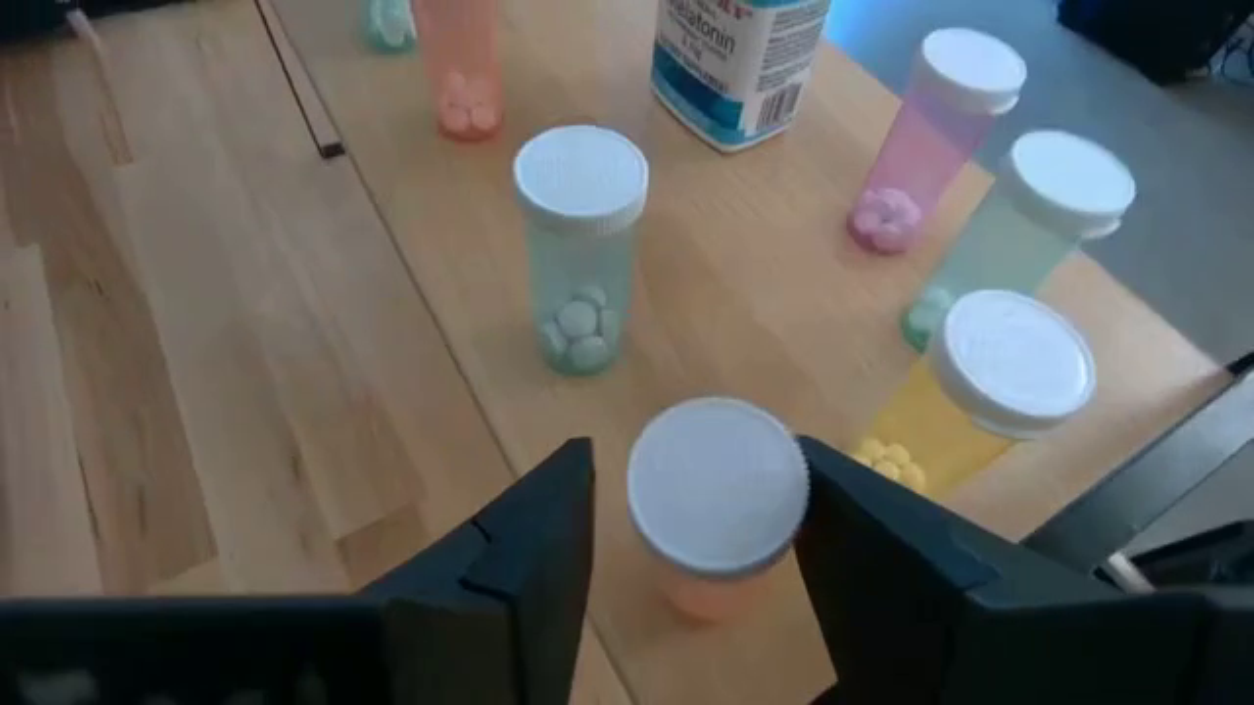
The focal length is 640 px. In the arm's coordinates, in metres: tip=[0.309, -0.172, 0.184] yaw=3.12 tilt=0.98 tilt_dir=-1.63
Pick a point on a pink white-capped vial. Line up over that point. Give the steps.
Pink white-capped vial: pixel (716, 498)
Where the gripper would land: (700, 460)
Gap right in the image: about 0.000 m
Gap up in the image: about -0.013 m
Image right, in the arm's axes = (cos(yaw), sin(yaw)) = (cos(3.12), sin(3.12)) = (-1.000, 0.022)
Image up, in the arm's axes = (-sin(yaw), cos(yaw)) = (-0.022, -1.000)
Move = gap right * image right + gap up * image up = 0.000 * (-1.000, 0.022) + (-0.013) * (-0.022, -1.000) = (0.000, 0.013) m
New position = tip + move = (0.309, -0.172) + (0.000, 0.013) = (0.309, -0.159) m
Length of the move = sqrt(0.000^2 + 0.013^2) = 0.013 m
Lined up before the move (within 0.02 m)? 0.013 < 0.02, so yes
